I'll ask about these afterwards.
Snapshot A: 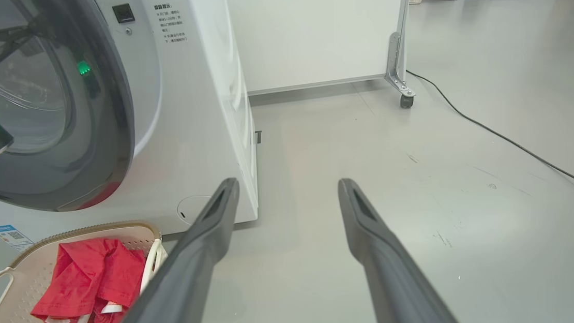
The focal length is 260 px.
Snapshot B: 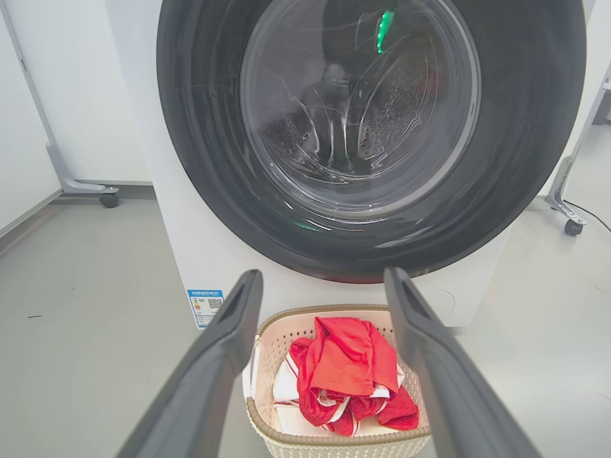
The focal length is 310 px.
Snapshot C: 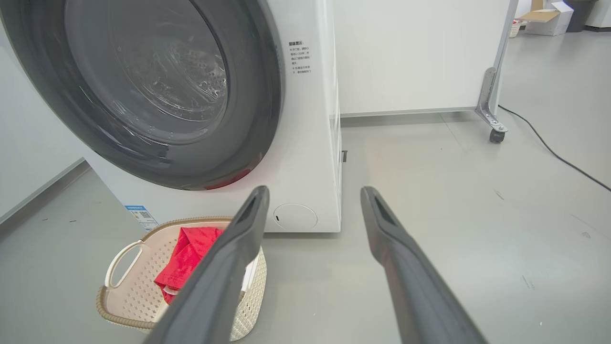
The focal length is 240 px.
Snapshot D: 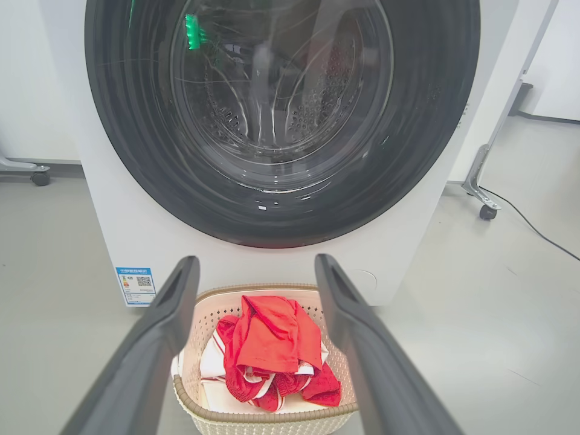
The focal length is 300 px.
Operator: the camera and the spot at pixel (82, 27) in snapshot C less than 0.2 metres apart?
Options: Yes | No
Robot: No
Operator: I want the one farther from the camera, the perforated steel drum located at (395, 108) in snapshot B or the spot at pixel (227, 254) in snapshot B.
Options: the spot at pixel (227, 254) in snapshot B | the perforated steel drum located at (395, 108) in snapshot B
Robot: the spot at pixel (227, 254) in snapshot B
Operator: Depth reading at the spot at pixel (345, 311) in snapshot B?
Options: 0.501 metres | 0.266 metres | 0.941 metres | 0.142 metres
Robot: 0.501 metres
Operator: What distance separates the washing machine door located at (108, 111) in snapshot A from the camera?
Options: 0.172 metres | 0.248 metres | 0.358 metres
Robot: 0.248 metres
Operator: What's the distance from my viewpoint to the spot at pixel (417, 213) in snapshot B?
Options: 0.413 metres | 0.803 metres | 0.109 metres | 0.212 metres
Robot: 0.413 metres
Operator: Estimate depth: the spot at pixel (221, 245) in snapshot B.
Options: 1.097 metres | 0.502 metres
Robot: 0.502 metres
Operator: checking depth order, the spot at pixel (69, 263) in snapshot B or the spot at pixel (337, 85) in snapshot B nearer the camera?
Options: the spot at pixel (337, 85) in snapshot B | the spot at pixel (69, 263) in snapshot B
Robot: the spot at pixel (337, 85) in snapshot B
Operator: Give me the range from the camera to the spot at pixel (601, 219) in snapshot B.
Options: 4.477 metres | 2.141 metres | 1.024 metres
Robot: 1.024 metres
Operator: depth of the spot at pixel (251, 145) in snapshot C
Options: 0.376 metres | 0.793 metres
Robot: 0.376 metres
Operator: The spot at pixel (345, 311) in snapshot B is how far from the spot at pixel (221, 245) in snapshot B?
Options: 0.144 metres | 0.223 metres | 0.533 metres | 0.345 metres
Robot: 0.223 metres
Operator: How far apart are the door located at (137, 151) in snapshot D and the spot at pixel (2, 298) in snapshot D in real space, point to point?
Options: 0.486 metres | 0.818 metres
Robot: 0.486 metres
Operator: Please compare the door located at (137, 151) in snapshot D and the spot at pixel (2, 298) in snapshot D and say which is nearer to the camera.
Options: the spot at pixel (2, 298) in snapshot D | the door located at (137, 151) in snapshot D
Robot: the door located at (137, 151) in snapshot D
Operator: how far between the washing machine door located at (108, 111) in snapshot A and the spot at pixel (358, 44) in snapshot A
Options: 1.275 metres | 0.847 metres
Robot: 0.847 metres
